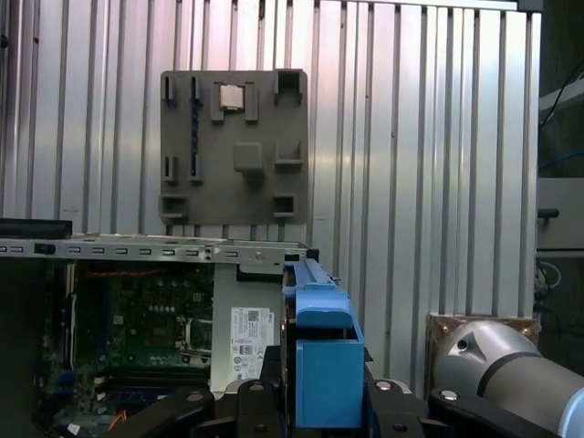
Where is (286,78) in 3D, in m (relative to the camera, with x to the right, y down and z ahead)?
(-0.005, -0.197, 0.492)

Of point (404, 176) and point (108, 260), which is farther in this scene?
point (404, 176)

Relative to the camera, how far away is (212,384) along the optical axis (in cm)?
35.7

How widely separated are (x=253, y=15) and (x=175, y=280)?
0.395 meters

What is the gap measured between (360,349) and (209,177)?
43.4cm

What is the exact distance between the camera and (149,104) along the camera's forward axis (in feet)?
1.697

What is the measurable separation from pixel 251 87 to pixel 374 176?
0.712 ft

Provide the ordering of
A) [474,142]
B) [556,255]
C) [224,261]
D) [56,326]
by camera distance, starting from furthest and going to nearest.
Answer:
[556,255], [474,142], [56,326], [224,261]

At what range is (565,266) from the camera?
137.2 centimetres

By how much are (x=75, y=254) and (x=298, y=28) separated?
0.424m

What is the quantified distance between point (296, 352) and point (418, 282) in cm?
45.7

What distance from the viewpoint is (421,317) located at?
0.528 meters

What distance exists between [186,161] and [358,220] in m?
0.258

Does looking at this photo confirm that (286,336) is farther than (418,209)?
No

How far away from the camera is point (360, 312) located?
525mm

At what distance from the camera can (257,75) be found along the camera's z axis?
20.23 inches

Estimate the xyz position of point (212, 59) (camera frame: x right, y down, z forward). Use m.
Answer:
(-0.112, -0.236, 0.521)

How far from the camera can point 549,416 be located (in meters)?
0.335

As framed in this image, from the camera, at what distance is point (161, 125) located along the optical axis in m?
0.508

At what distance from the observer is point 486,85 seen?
53.6 centimetres

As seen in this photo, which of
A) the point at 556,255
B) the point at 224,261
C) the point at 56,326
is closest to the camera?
the point at 224,261

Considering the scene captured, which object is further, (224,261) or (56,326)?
(56,326)

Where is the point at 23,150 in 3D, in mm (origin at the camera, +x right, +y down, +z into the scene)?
(-379, -104, 509)
